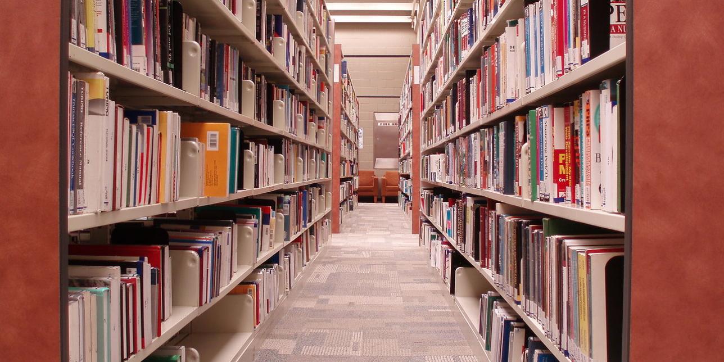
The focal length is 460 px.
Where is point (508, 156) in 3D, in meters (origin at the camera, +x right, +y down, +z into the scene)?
(0.54, -0.09, 1.72)

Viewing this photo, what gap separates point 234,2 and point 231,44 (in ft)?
0.87

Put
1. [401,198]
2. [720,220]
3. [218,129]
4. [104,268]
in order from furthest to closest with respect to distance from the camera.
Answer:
[401,198], [218,129], [104,268], [720,220]

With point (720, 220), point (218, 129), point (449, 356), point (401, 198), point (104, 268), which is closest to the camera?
point (720, 220)

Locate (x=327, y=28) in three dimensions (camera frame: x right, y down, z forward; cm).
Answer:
(-35, -155, 471)

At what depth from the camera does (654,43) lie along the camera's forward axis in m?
0.78

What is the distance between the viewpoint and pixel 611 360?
96cm

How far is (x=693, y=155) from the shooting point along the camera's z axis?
76 cm

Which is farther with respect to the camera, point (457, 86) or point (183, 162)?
point (457, 86)

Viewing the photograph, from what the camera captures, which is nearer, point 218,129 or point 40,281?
point 40,281

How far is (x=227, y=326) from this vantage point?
210cm

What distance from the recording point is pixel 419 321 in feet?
8.54

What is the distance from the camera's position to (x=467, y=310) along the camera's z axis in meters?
2.43

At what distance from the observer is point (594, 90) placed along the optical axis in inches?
41.0

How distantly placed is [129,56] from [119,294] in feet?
1.86

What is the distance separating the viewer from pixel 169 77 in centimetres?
134

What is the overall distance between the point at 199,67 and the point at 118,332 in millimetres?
848

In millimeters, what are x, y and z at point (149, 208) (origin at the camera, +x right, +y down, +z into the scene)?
(-540, 71, 1174)

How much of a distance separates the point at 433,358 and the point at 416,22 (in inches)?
372

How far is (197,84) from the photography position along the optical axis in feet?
4.93

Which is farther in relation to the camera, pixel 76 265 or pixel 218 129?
pixel 218 129

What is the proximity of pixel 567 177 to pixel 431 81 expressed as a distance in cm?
305

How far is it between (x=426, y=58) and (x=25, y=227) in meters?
3.99
